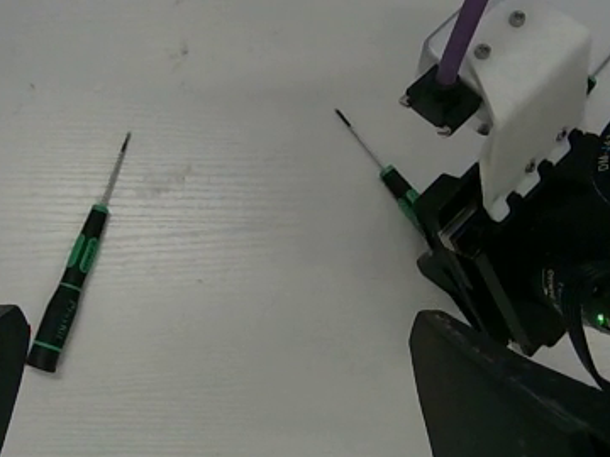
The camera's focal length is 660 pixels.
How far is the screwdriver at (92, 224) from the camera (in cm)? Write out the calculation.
Physical size ≈ 14.3 cm
Opposite edges: (39, 369), (125, 136)
Size in pixels = sqrt((125 - 39)^2 + (369 - 136)^2) = 248 px
Depth = focal length * physical size / size in pixels = 660 * 14.3 / 248 = 38.1 cm
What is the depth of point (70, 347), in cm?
36.9
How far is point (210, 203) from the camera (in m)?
0.389
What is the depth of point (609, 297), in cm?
23.6
